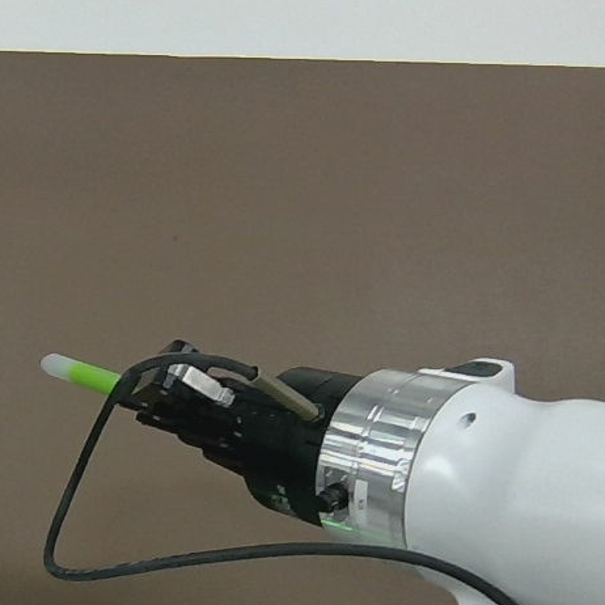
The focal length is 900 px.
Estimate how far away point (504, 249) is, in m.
0.910
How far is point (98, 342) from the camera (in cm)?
89.3
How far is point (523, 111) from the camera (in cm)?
93.2
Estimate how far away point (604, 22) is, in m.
0.941
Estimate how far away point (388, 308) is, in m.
0.897
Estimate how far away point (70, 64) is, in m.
0.929
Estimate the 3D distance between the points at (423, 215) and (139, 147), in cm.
30.1
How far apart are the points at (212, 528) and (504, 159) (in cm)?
48.6
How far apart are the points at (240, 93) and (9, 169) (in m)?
0.251
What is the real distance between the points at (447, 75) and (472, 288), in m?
0.229
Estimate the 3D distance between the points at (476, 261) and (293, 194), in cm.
19.6
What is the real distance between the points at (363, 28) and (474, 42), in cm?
11.8
